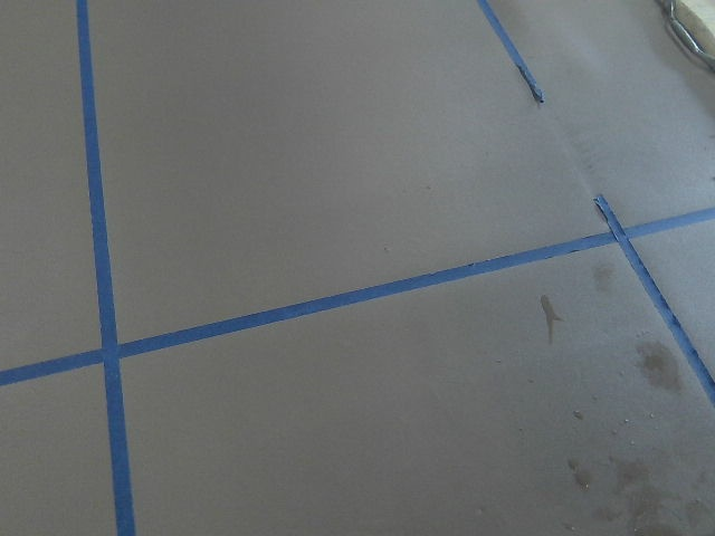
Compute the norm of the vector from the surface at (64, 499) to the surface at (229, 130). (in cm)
29.9 centimeters
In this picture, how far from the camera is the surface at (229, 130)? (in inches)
About 17.5 inches.
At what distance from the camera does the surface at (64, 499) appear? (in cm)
Around 30.8 centimeters.
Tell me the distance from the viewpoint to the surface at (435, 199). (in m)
I'd estimate 0.432 meters.
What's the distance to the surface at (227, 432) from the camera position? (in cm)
Close to 33.4 centimeters.
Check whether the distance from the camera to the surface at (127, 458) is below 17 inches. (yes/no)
Yes
